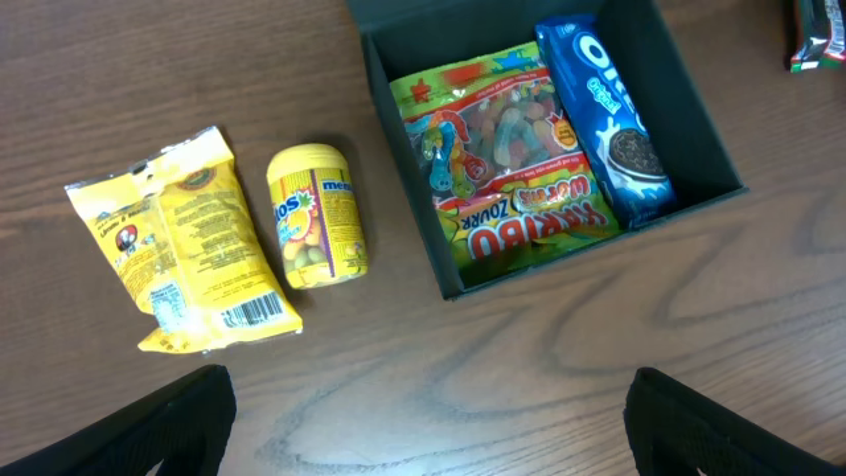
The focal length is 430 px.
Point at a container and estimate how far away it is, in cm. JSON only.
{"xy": [315, 210], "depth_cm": 27.6}
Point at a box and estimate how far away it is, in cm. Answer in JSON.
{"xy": [421, 33], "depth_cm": 28.9}
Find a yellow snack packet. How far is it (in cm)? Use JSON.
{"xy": [163, 212], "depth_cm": 29.7}
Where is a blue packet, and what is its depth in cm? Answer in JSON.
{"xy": [600, 110], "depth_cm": 31.5}
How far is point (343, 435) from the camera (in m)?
0.309
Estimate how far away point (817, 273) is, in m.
0.344
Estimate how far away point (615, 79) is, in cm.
32.0
